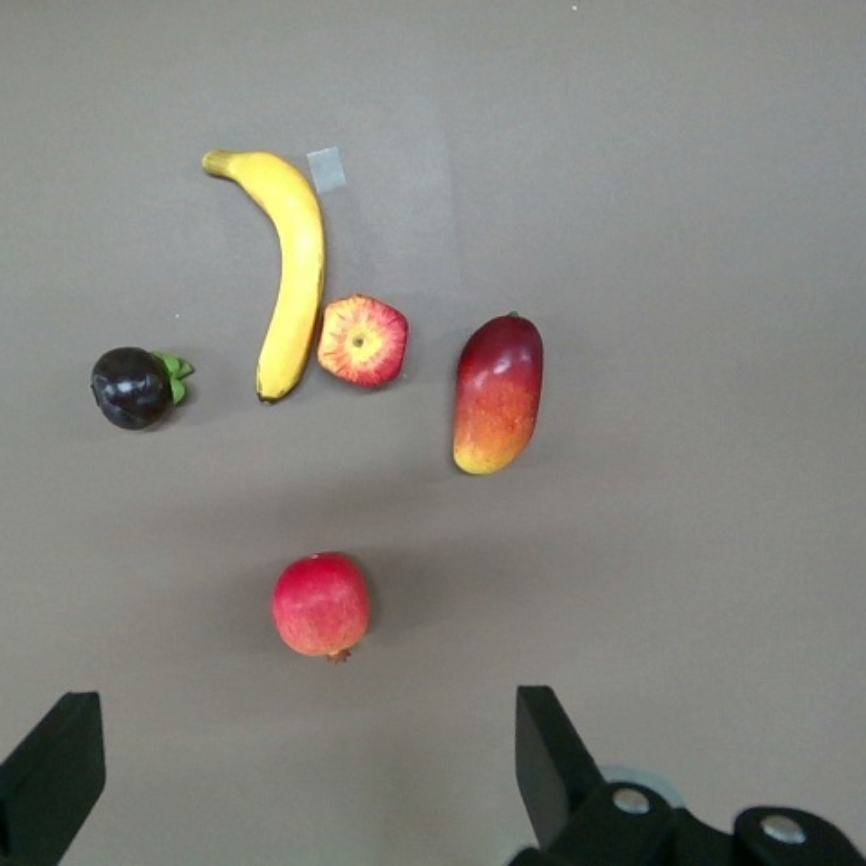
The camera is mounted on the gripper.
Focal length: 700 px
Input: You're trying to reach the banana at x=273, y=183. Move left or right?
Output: I'd say left.
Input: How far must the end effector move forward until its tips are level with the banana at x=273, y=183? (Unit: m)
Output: I'd say 0.362 m.
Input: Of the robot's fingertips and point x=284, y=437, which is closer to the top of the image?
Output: Point x=284, y=437 is closer to the top edge than the robot's fingertips.
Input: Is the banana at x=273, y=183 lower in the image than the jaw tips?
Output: No.
